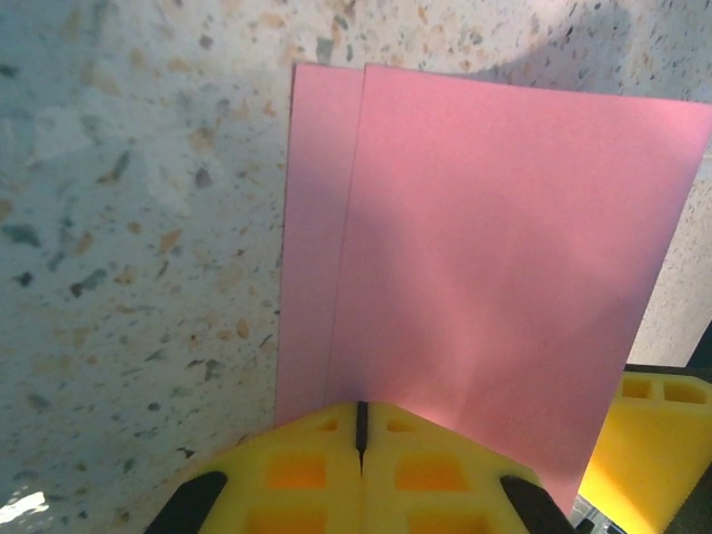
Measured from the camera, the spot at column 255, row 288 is 6.4 centimeters away.
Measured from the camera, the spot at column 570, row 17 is 8.7 centimeters away.
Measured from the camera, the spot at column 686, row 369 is 13.7 centimeters away.
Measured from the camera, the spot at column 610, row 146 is 8.0 centimeters away.
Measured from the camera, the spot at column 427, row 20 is 6.5 centimeters away.
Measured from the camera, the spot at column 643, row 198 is 8.4 centimeters away.
